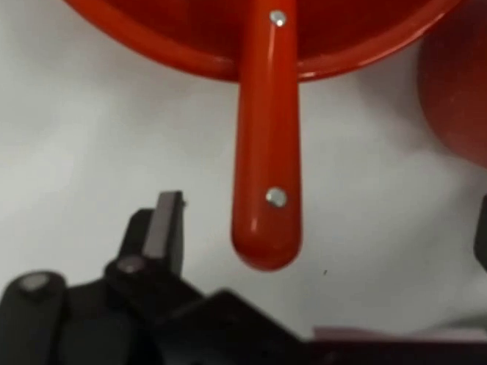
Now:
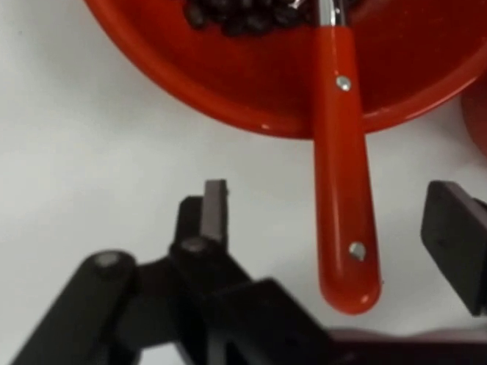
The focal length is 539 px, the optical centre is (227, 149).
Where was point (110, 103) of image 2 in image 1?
[33, 47]
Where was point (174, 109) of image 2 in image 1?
[104, 61]
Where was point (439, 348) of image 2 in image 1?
on the gripper
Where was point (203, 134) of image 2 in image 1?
[135, 91]
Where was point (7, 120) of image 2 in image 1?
out of view
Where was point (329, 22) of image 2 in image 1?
out of view
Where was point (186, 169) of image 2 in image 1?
[113, 128]
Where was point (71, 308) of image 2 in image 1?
on the gripper
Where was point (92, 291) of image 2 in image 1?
on the gripper
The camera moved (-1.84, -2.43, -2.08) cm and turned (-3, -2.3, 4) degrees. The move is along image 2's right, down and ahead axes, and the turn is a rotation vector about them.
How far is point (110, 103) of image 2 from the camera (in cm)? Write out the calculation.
Match in image 1: (33, 47)
Lens distortion: small
Corrected for the turn = (33, 47) rotated by (3, 2.3, -4) degrees = (48, 32)
Disparity in y = 32 - 103 = -71 px
Pixels from centre = 32 - 149 = -117 px
Depth = (focal length × move down - pixels from centre × move ahead) / disparity = (539 × (-2.43) - (-117) × (-2.08)) / (-71) = (-1309.77 - 243.36) / (-71) = -1553.13 / (-71) = 21.9 cm
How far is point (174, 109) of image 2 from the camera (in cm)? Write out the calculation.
Match in image 1: (104, 61)
Lens distortion: small
Corrected for the turn = (104, 61) rotated by (3, 2.3, -4) degrees = (119, 41)
Disparity in y = 41 - 109 = -68 px
Pixels from centre = 41 - 149 = -108 px
Depth = (focal length × move down - pixels from centre × move ahead) / disparity = (539 × (-2.43) - (-108) × (-2.08)) / (-68) = (-1309.77 - 224.64) / (-68) = -1534.41 / (-68) = 22.6 cm
